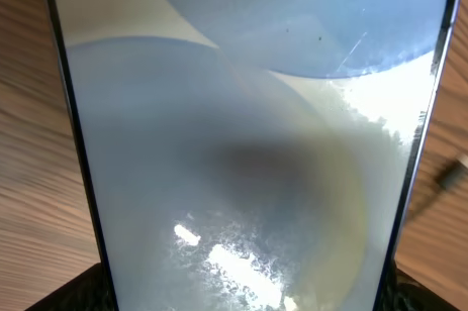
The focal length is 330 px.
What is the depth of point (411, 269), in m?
0.284
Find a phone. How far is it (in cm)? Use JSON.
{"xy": [250, 89], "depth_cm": 6.6}
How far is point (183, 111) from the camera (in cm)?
6.8
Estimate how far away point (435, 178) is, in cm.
23.1
